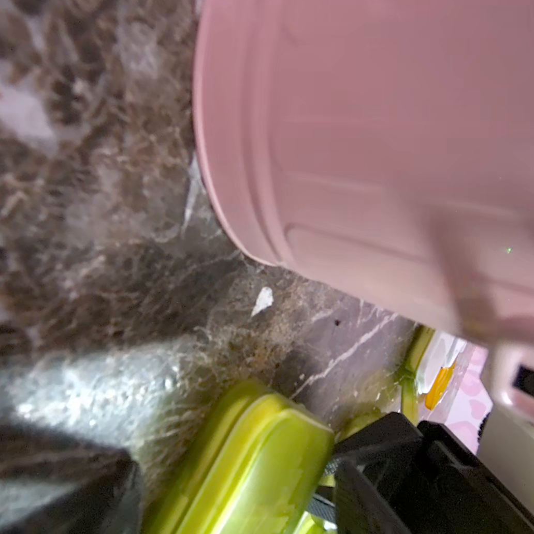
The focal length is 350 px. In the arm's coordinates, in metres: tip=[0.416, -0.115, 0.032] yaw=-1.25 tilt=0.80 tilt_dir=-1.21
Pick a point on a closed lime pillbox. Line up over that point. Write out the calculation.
Closed lime pillbox: pixel (236, 504)
Where the gripper would land: (214, 457)
Gap right in the image ≈ 0.002 m
Gap up in the image ≈ -0.013 m
Image right, in the arm's axes = (cos(yaw), sin(yaw)) = (cos(-1.25), sin(-1.25)) = (0.315, -0.949)
Image up, in the arm's axes = (-sin(yaw), cos(yaw)) = (0.949, 0.315)
Move = gap right · image right + gap up · image up = 0.002 · (0.315, -0.949) + (-0.013) · (0.949, 0.315) = (-0.012, -0.006) m
Target = tip + move = (0.416, -0.115) + (-0.012, -0.006) = (0.404, -0.121) m
Distance to move = √((-0.012)² + (-0.006)²) = 0.013 m
Lined up before the move (within 0.02 m)? 0.013 < 0.02, so yes
